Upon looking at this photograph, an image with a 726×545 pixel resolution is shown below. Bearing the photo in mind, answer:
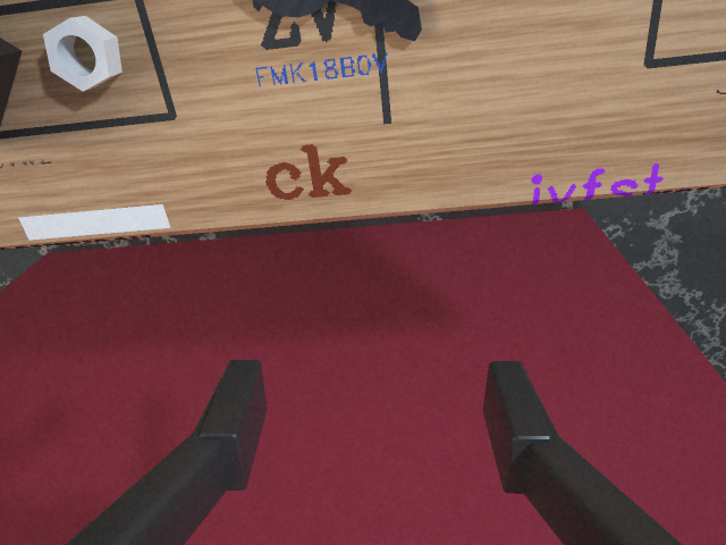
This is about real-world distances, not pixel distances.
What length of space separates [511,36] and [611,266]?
0.664 meters

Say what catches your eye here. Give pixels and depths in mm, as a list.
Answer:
- nut (68,58): 114 mm

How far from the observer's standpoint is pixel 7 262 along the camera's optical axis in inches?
38.33

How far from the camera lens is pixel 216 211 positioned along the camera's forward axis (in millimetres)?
135

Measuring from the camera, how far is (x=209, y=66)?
117 millimetres

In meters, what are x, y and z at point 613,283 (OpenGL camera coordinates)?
(0.324, -0.014, -0.662)

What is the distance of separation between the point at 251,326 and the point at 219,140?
56.8 centimetres

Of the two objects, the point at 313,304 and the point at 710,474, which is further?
the point at 313,304

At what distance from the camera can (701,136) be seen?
11.9 centimetres

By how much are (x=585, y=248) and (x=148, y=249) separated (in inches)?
28.92

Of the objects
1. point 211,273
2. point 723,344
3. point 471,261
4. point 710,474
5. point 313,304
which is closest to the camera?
point 710,474

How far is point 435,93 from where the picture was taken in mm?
117

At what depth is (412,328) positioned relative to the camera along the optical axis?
0.628m

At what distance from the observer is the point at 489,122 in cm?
12.0

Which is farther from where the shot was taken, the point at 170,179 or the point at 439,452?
the point at 439,452

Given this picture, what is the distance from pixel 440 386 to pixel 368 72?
18.05 inches

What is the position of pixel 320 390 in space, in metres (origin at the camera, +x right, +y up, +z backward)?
(-0.046, -0.127, -0.552)

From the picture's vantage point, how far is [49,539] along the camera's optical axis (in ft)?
1.417
